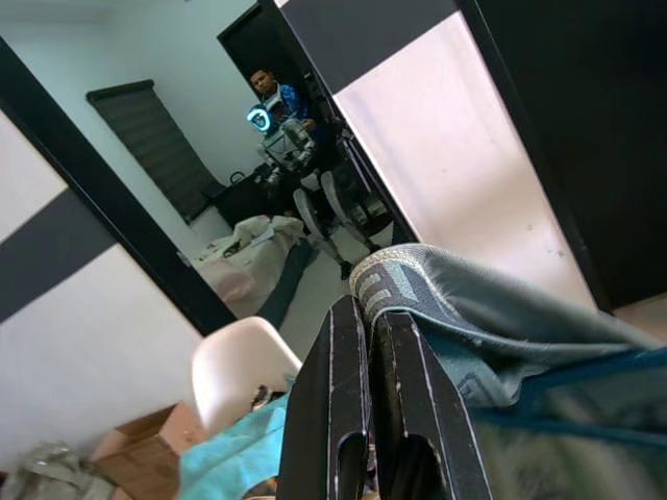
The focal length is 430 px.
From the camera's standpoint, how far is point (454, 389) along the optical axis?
0.073 m

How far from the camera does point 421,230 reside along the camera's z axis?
1075 millimetres

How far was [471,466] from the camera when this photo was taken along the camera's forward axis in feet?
0.202

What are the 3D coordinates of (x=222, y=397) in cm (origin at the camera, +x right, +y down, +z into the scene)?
(-22.6, 30.3, 85.5)

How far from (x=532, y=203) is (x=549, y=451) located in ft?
3.282

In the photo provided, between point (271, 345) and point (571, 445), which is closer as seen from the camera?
point (571, 445)

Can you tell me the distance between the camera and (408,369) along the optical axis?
7.5 cm

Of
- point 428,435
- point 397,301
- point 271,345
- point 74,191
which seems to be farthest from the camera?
point 74,191

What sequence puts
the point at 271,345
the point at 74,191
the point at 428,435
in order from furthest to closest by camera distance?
the point at 74,191 > the point at 271,345 > the point at 428,435

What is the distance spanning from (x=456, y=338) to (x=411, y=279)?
0.018m

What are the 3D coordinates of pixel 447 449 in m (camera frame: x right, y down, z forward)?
(0.017, 0.030, 0.063)

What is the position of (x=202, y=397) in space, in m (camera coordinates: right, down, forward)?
(-0.265, 0.303, 0.853)

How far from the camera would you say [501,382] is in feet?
0.361

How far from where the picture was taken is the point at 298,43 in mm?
938

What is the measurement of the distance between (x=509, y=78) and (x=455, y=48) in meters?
0.135

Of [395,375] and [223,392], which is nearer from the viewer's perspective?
[395,375]

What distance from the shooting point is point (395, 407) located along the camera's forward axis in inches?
2.75

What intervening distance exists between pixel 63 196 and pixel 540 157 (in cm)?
124.1

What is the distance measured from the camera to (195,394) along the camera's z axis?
33.53 inches

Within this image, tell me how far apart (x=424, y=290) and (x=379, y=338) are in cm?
2.6

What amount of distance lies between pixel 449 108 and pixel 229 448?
2.728 ft

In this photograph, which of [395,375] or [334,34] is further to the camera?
[334,34]

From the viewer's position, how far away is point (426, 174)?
40.22 inches
